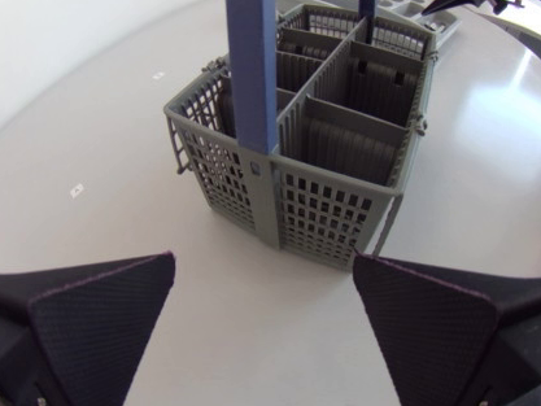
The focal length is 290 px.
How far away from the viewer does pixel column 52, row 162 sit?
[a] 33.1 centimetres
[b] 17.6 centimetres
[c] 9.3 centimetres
a
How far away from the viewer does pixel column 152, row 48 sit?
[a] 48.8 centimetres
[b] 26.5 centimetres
a
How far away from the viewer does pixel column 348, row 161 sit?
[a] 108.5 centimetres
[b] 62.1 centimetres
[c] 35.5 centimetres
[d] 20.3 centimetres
d
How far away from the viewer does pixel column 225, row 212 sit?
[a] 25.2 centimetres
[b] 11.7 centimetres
a
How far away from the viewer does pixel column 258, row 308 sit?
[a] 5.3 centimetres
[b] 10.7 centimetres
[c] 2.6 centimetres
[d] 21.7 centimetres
d
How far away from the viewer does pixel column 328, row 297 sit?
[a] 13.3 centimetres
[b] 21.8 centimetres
b
